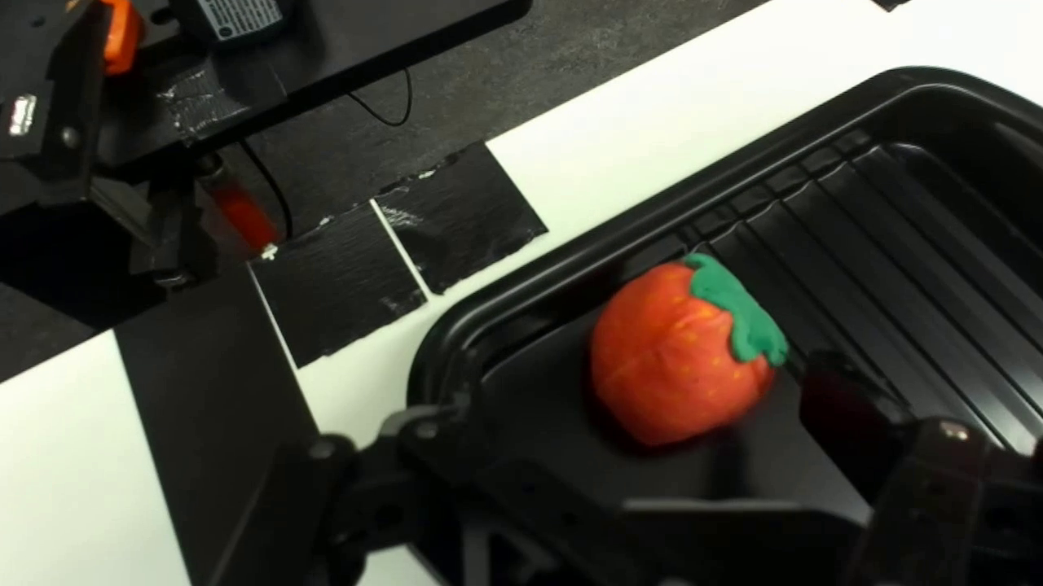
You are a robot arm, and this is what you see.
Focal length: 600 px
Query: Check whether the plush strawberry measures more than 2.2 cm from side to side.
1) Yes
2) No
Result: 1
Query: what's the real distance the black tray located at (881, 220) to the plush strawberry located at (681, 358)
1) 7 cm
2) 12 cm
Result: 2
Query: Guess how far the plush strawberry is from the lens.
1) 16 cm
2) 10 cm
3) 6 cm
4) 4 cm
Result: 1
